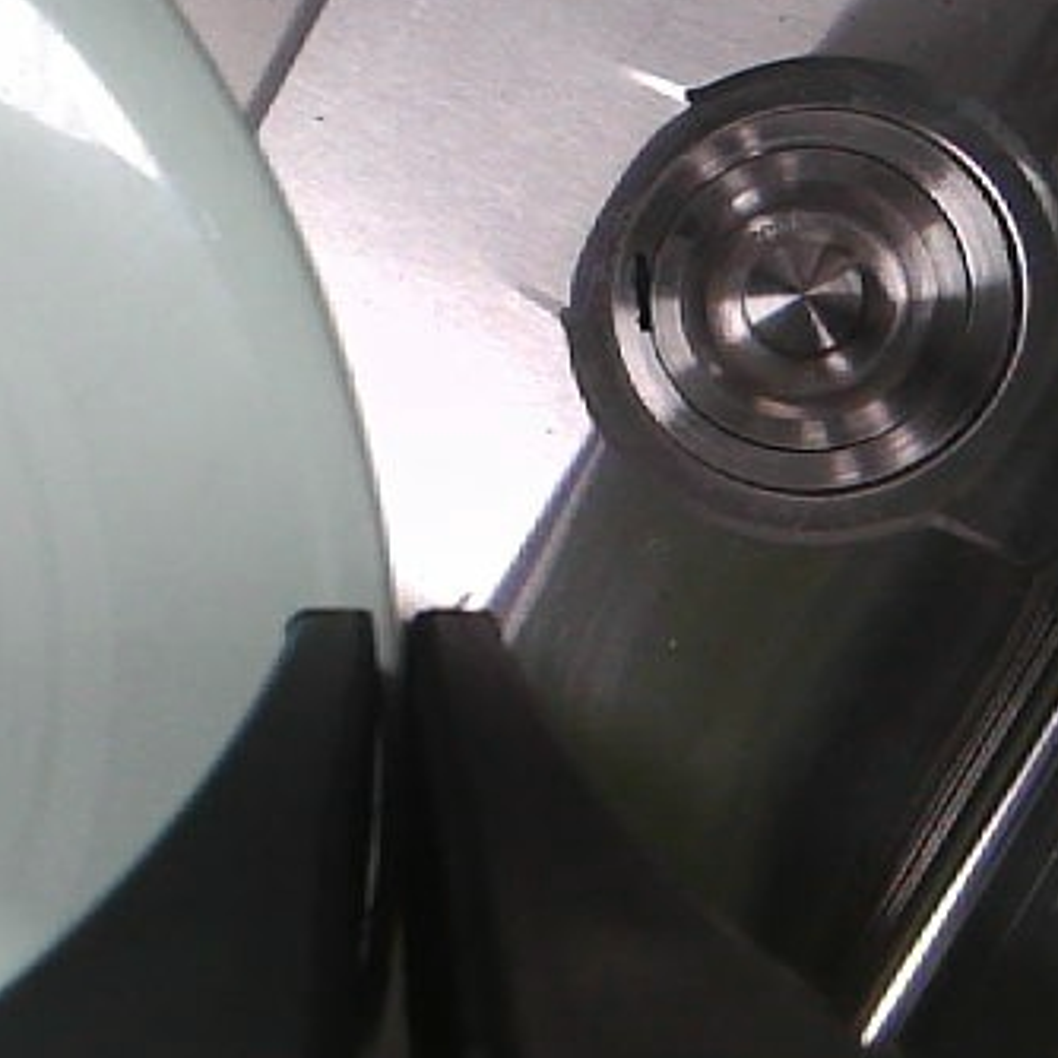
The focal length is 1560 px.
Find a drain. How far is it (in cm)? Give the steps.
Position in the image: (818, 270)
Edges: (700, 500), (930, 91)
Size in the image = √((930 - 700)² + (500 - 91)²) = 469 px
Actual size ≈ 13.4 cm
Depth = focal length × actual size / size in the image = 1560 × 13.4 / 469 = 44.6 cm
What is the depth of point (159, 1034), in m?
0.07
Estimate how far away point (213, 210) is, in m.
0.13
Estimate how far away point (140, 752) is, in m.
0.14
